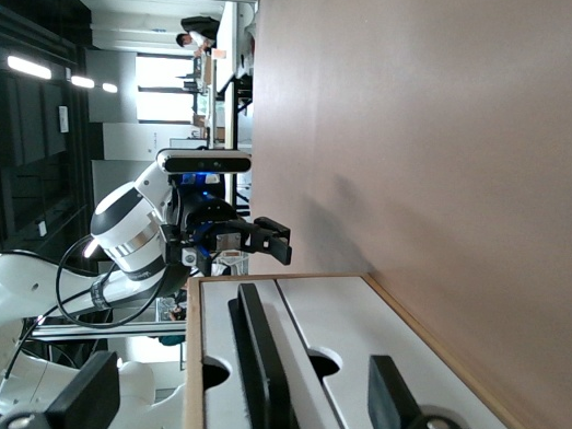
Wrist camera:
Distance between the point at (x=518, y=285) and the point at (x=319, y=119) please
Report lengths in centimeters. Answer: 46.2 centimetres
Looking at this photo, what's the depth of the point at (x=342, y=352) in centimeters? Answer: 32.8 centimetres
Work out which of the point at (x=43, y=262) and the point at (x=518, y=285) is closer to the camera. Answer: the point at (x=518, y=285)
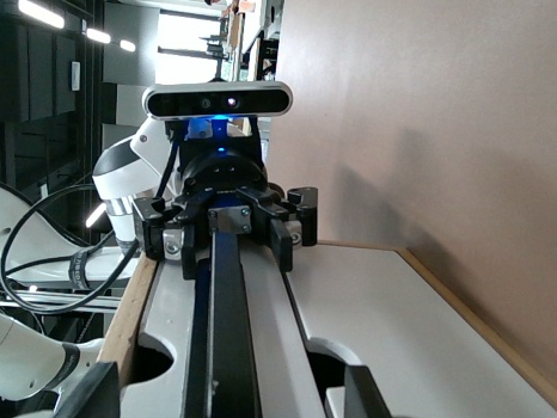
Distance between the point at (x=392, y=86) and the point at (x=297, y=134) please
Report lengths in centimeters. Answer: 49.4 centimetres
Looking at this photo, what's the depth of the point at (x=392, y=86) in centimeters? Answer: 44.4 centimetres
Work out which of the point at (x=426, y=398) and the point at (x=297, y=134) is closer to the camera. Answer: the point at (x=426, y=398)
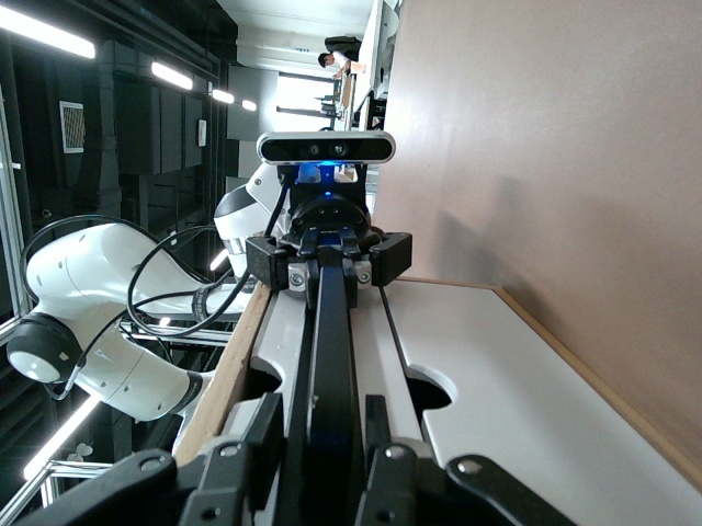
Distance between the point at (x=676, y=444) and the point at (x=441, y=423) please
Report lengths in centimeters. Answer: 10.5 centimetres
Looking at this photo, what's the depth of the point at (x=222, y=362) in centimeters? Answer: 20.2 centimetres
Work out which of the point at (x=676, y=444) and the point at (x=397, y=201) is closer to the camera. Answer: the point at (x=676, y=444)
